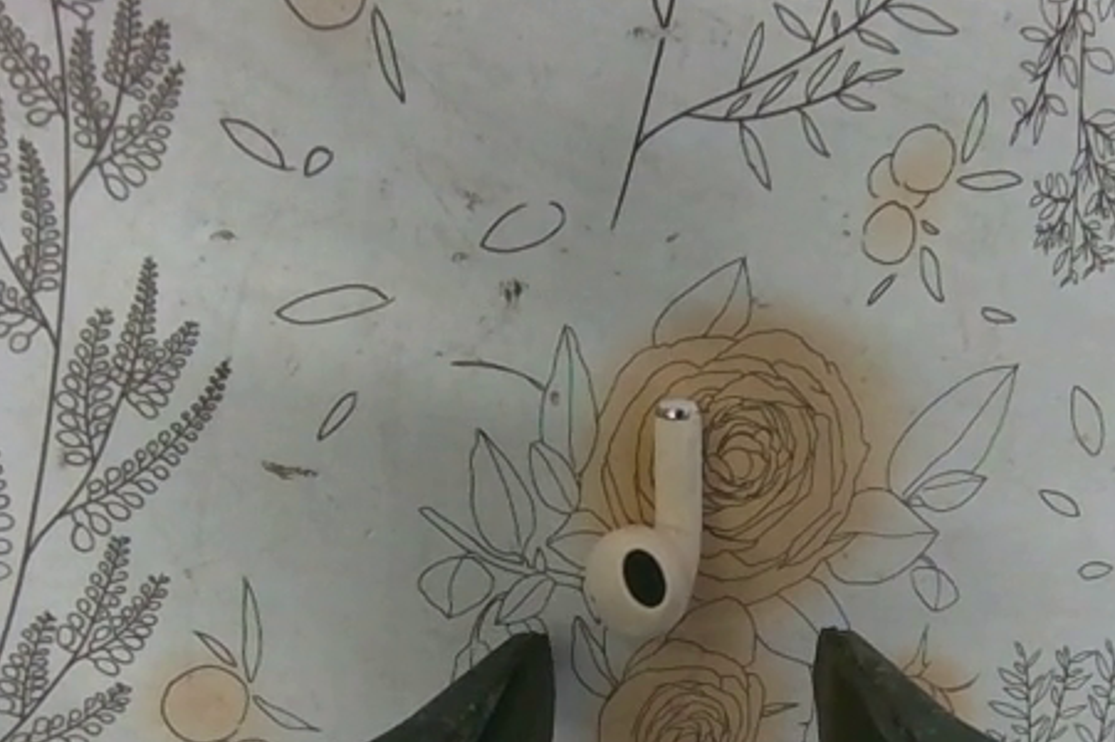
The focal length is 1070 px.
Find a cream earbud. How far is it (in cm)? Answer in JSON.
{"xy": [641, 560], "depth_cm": 14.5}
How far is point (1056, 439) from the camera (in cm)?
16.5
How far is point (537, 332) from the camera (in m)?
0.14
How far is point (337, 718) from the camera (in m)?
0.15
